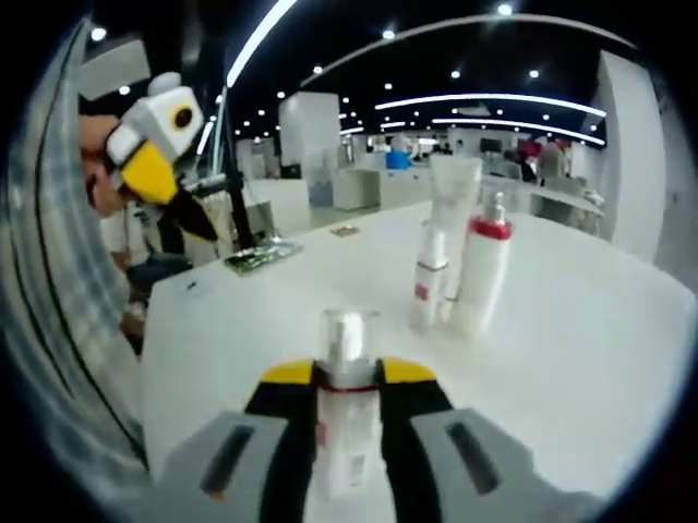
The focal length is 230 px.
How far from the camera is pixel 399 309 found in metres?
0.28

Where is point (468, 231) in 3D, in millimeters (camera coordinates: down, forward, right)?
(-26, 194, 113)

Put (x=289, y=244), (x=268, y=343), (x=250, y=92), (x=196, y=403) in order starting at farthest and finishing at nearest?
1. (x=250, y=92)
2. (x=289, y=244)
3. (x=268, y=343)
4. (x=196, y=403)

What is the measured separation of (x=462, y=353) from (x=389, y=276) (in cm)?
18.2

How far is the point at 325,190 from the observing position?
4281 mm

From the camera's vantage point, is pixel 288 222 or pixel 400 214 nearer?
pixel 400 214

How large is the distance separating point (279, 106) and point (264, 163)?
4.697 feet

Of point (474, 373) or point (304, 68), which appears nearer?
point (474, 373)

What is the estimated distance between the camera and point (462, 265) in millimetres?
205

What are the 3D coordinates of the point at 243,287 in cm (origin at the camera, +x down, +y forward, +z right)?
(4.8, 35.4, -17.6)

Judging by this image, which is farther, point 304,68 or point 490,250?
point 304,68

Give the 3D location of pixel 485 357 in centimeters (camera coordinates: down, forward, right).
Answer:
(10.2, 18.7, 14.1)

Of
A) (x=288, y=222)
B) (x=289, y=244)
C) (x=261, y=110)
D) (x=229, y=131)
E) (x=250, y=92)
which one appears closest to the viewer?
(x=289, y=244)

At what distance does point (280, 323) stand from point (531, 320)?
1.075 ft

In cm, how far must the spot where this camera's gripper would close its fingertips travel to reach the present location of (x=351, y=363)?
2.8

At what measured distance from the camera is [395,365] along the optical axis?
9.9cm

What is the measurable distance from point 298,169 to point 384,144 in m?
2.27

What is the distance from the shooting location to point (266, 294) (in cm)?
32.9

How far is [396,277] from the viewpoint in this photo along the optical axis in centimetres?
35.5

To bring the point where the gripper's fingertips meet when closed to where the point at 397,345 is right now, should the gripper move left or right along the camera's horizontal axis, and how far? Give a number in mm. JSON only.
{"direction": "right", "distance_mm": 40}

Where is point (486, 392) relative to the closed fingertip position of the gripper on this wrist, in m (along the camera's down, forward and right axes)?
(0.066, 0.023, 0.113)

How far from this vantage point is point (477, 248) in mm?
184

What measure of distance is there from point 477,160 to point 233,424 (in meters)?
0.24

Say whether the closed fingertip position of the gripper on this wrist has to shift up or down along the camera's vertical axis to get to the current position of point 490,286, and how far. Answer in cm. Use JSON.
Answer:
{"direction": "up", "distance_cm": 2.9}

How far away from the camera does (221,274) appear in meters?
0.40

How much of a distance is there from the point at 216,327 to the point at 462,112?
646.3 centimetres

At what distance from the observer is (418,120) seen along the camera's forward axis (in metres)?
4.86
